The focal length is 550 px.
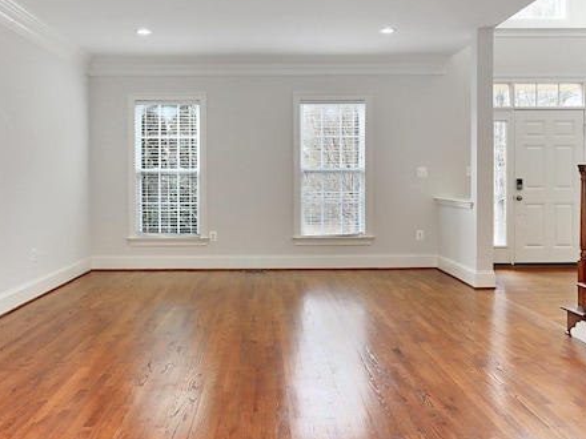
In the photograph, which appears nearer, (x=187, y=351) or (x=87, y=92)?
(x=187, y=351)

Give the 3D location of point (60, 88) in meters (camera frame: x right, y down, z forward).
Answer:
(-2.43, -1.37, 5.57)

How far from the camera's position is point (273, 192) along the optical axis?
6714 mm

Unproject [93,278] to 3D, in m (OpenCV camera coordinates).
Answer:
(-2.24, 0.67, 6.08)

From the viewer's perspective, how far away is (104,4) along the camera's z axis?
443 cm

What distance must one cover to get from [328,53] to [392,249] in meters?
2.50

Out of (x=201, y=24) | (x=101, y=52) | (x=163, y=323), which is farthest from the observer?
(x=101, y=52)

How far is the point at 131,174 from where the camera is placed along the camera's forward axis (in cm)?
661

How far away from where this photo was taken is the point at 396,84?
673cm

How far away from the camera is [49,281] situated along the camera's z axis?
17.5 ft

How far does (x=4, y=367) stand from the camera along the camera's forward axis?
3.13 metres

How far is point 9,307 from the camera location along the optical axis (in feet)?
14.7

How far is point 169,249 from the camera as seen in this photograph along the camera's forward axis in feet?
22.0

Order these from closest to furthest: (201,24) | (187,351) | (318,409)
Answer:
(318,409), (187,351), (201,24)

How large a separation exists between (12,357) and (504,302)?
3.94 meters

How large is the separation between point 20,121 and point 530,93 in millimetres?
5993

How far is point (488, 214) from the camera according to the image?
17.9 feet

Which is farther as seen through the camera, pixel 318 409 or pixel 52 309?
pixel 52 309

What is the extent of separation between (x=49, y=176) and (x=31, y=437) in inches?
141

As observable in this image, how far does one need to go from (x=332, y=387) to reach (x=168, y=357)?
1.07 m

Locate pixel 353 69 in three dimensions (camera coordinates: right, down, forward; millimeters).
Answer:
(739, -1836, 6653)

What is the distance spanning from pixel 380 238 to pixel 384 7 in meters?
3.02

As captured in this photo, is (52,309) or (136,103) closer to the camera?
(52,309)
